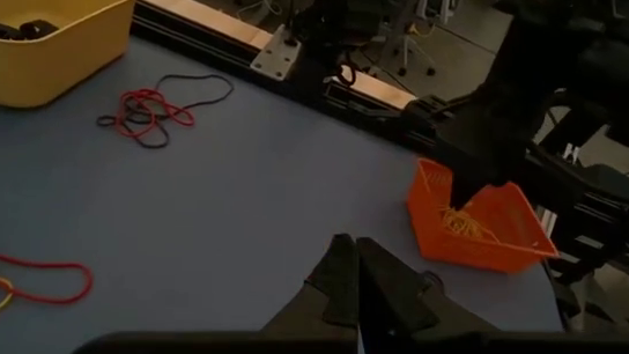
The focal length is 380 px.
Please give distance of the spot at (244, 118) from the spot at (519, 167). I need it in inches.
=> approximately 12.3 in
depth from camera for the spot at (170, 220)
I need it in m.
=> approximately 0.331 m
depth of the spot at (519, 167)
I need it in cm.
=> approximately 32.8 cm
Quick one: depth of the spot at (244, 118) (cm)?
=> approximately 47.2 cm
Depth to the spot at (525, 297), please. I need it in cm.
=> approximately 41.4 cm
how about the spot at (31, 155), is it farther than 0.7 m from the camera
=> no
